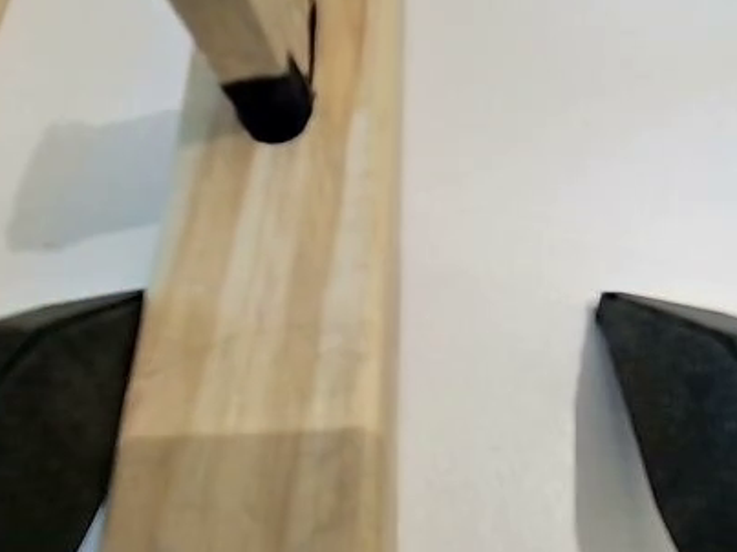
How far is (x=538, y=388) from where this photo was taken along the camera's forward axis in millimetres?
96

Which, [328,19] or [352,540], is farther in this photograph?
[328,19]

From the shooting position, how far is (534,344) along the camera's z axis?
9.8cm

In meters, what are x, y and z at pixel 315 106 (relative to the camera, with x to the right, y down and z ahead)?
(-0.009, -0.028, 0.093)

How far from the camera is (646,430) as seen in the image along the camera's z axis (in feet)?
0.260

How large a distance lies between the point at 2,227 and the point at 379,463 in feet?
0.349

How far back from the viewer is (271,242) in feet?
0.279

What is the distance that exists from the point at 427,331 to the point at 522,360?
0.057 ft

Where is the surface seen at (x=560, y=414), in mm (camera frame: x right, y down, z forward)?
(32, 23, 94)

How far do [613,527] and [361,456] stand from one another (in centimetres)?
4.5

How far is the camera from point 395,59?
0.320 ft

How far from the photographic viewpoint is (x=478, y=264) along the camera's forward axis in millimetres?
105

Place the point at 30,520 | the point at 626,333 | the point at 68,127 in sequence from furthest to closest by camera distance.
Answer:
the point at 68,127, the point at 626,333, the point at 30,520

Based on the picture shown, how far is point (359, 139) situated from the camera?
8.9cm

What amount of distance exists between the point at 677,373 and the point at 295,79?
2.68 inches

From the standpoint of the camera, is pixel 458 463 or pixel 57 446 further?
pixel 458 463

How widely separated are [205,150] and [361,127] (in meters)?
0.026

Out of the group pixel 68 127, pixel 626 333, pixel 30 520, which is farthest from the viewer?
pixel 68 127

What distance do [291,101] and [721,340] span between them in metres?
0.067

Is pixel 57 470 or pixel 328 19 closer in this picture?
pixel 57 470

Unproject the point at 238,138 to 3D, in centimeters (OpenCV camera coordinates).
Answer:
(-2.2, -2.3, 9.3)

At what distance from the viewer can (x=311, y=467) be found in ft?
0.237

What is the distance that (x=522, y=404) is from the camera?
95 millimetres
